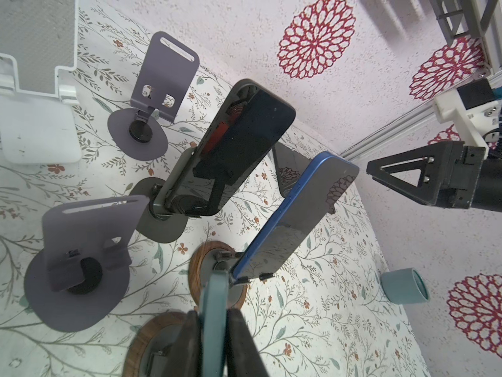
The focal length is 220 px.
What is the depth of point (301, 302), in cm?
35.8
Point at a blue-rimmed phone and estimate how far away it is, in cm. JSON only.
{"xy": [327, 177], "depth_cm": 18.0}
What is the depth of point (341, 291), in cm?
43.5
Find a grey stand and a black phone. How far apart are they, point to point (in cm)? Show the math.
Grey stand: pixel (171, 62), depth ≈ 24.8 cm
Black phone: pixel (255, 117), depth ≈ 17.9 cm
Gap across the image ≈ 11.5 cm
Depth gap = 24.8 - 17.9 = 6.9 cm
Distance = √(gap across the image² + depth gap²) = √(11.5² + 6.9²) = 13.4 cm
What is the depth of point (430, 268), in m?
0.624
